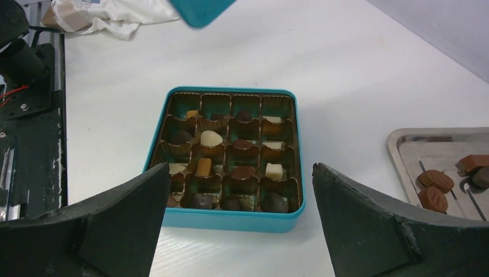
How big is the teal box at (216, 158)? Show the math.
Real size ≈ 18.1 cm
Endpoints: (147, 155), (301, 162)
Size in the image = √((301 − 147)² + (162 − 155)²) = 154 px
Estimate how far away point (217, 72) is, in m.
0.46
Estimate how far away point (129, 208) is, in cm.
9.5
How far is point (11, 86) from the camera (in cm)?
42.0
